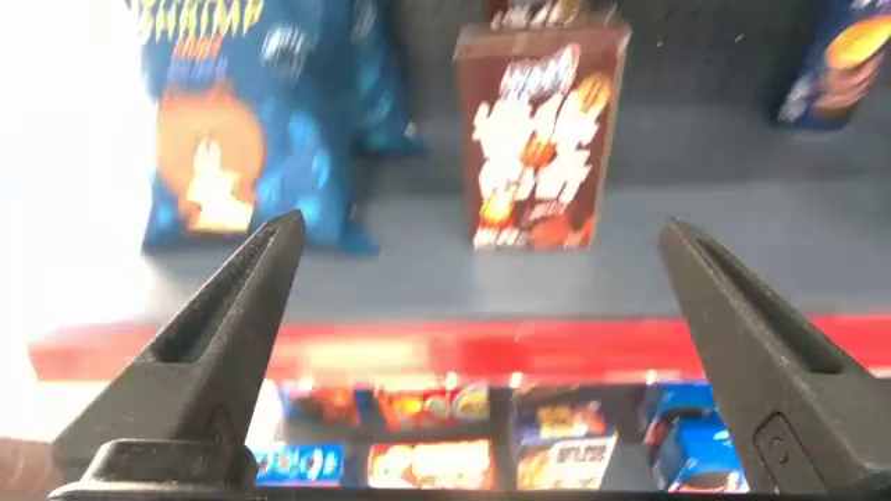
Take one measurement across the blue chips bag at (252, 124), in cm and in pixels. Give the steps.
Actual span ~ 13.5 cm
Opposite edges: (156, 128), (348, 121)
Span in pixels = sqrt((348 - 156)**2 + (128 - 121)**2) = 192 px
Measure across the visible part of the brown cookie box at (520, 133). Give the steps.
Actual span ~ 9.1 cm
Opposite edges: (463, 134), (611, 132)
Span in pixels = sqrt((611 - 463)**2 + (134 - 132)**2) = 148 px
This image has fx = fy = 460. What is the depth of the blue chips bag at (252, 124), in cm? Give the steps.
Distance from the camera = focal length * actual span / span in pixels = 460 * 13.5 / 192 = 32.3 cm
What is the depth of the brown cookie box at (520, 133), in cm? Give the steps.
Distance from the camera = focal length * actual span / span in pixels = 460 * 9.1 / 148 = 28.3 cm
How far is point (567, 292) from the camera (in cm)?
31.4
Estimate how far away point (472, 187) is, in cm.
31.4
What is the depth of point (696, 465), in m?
0.516
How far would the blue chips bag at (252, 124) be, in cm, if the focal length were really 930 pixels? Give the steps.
Distance from the camera = focal length * actual span / span in pixels = 930 * 13.5 / 192 = 65.4 cm
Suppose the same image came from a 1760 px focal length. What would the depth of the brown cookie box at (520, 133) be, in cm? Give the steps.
Distance from the camera = focal length * actual span / span in pixels = 1760 * 9.1 / 148 = 108.2 cm
